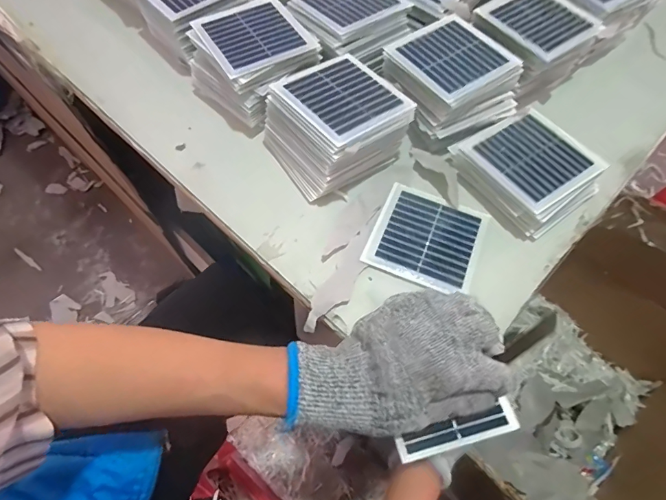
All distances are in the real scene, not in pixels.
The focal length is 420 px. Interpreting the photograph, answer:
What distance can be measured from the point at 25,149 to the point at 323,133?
1548 mm

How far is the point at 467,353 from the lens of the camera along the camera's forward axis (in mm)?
278

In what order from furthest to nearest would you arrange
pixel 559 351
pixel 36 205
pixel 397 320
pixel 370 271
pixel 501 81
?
pixel 36 205, pixel 559 351, pixel 501 81, pixel 370 271, pixel 397 320

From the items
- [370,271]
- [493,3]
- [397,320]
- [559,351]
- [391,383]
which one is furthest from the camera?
[559,351]

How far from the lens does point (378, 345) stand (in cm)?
27.4

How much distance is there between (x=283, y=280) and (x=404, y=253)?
0.355 ft

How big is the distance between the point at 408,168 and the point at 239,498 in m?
0.87

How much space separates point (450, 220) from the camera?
39.2 cm

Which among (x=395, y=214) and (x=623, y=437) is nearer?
(x=395, y=214)

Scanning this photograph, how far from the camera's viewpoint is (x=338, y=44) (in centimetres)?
42.2

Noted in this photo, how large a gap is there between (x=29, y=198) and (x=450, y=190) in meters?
1.42

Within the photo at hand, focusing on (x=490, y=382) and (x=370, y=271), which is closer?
(x=490, y=382)

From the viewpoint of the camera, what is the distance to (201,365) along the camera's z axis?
0.888 feet

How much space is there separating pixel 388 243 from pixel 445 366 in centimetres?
13.7

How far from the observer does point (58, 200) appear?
130.7 cm

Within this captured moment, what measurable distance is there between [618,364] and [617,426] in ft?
0.50

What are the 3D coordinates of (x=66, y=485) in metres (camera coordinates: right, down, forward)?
(-0.214, 0.189, 0.324)

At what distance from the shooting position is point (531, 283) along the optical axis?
0.37 meters

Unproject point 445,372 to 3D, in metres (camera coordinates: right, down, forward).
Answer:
(0.071, 0.078, 0.267)

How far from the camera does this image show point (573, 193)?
380mm

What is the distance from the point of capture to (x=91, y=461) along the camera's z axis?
1.097ft

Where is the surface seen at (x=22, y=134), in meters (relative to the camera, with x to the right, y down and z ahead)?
(-1.102, -0.408, 1.468)

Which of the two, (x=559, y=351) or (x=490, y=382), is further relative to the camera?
(x=559, y=351)
